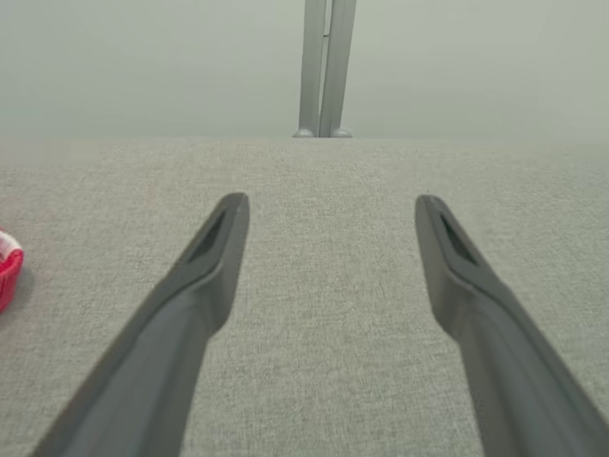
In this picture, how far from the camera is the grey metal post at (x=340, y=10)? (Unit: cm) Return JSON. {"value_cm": 62.6}
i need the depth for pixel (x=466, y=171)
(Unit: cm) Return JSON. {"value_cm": 37.8}
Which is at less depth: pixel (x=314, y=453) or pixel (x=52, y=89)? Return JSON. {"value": "pixel (x=314, y=453)"}
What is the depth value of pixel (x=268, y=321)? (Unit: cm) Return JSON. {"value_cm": 22.8}
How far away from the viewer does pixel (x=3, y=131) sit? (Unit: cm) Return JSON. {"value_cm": 67.9}
